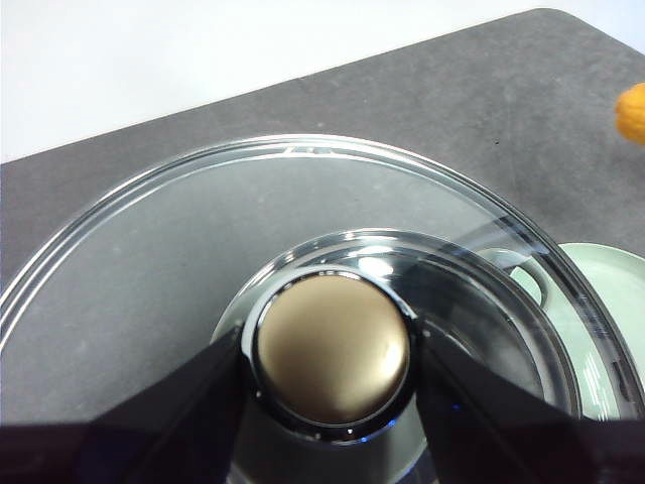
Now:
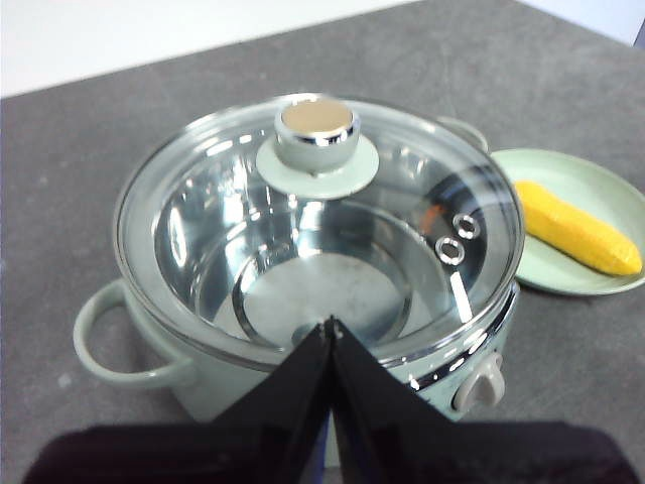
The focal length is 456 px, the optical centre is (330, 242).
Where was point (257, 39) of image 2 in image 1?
[315, 76]
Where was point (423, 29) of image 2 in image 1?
[486, 66]
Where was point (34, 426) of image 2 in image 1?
out of view
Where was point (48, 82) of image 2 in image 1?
[114, 127]
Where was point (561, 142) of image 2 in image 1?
[627, 224]
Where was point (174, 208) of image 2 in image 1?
hidden
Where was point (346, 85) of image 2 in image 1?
[403, 138]
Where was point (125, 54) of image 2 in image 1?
[187, 98]
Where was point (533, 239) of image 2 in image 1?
hidden
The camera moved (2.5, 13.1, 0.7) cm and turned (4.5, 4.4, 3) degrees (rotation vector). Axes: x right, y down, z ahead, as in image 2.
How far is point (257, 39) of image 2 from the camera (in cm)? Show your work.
Same point in image 1: (315, 76)
Lens distortion: small
Without the rotation = (315, 76) rotated by (-4.5, -4.4, -3) degrees = (273, 117)
Shift in y = 117 − 39 = 78 px
Pixels from centre = 117 − 242 = -125 px
Depth = (focal length × move down − pixels from centre × move ahead) ÷ shift = (456 × 13.1 − (-125) × 0.7) ÷ 78 = (5973.6 − (-87.5)) ÷ 78 = 6061.1 ÷ 78 = 77.7 cm
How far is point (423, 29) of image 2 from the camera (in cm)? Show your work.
Same point in image 1: (486, 66)
Lens distortion: small
Without the rotation = (486, 66) rotated by (-4.5, -4.4, -3) degrees = (436, 103)
Shift in y = 103 − 29 = 74 px
Pixels from centre = 103 − 242 = -139 px
Depth = (focal length × move down − pixels from centre × move ahead) ÷ shift = (456 × 13.1 − (-139) × 0.7) ÷ 74 = (5973.6 − (-97.3)) ÷ 74 = 6070.9 ÷ 74 = 82.0 cm
